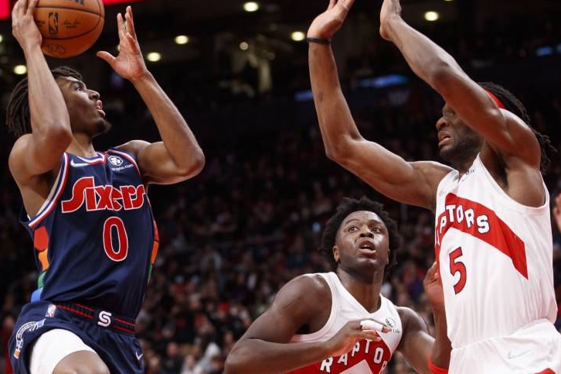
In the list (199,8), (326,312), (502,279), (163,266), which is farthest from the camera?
(199,8)

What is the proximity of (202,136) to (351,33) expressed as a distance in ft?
16.0

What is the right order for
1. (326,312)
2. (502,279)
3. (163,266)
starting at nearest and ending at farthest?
(502,279) → (326,312) → (163,266)

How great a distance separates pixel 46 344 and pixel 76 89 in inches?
54.9

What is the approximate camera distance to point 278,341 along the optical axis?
16.7 ft

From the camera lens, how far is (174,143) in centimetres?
542

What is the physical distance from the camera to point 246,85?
26211 mm

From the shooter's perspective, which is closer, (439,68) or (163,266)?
(439,68)

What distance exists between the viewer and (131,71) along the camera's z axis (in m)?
5.49

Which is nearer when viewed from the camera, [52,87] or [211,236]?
[52,87]

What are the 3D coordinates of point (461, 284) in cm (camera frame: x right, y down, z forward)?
(76, 41, 437)

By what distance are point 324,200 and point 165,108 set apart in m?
15.0

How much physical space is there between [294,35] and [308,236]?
430 inches

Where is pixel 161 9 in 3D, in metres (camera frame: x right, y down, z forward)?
(-2.88, -4.30, 25.21)

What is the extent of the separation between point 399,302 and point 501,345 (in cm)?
975

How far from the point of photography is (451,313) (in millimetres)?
4411

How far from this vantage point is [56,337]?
4.74 meters

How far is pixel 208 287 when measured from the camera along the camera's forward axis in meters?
18.6

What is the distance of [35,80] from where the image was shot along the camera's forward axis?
16.1 feet

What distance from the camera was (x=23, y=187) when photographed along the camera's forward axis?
199 inches

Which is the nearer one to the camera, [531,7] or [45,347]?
[45,347]

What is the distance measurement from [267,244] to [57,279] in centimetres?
1534

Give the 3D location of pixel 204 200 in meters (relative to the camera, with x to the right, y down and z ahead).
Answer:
(-1.71, 0.30, 23.28)
